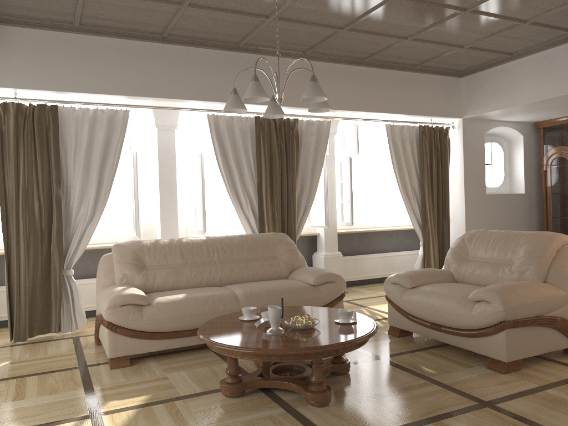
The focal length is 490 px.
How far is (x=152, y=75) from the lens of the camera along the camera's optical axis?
4942 millimetres

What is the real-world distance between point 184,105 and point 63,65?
1.27 meters

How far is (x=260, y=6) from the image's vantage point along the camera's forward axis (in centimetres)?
427

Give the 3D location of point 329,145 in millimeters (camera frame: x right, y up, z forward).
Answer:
(602, 887, 6471)

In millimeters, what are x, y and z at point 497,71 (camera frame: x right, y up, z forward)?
(2708, 1795, 6231)

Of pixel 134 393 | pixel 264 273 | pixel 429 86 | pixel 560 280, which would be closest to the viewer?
pixel 134 393

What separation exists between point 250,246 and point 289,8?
2.20 m

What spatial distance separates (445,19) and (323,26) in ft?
3.82

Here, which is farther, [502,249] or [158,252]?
[158,252]

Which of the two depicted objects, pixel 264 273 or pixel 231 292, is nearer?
pixel 231 292

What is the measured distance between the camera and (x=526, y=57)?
19.2 feet

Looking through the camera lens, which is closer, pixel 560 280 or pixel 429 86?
pixel 560 280

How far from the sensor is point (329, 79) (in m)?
5.85

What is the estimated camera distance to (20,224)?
177 inches

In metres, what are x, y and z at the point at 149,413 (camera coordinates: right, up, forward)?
(-0.77, -1.15, 2.82)

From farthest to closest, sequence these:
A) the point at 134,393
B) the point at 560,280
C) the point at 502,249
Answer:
1. the point at 502,249
2. the point at 560,280
3. the point at 134,393

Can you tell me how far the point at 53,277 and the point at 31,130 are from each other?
54.5 inches

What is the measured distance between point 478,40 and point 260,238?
10.5ft

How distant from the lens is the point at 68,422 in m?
2.73

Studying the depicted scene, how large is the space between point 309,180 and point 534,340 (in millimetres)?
3152

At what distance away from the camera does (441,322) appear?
3.73 metres

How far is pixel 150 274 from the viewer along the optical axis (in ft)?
14.0

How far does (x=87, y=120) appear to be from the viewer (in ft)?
15.8
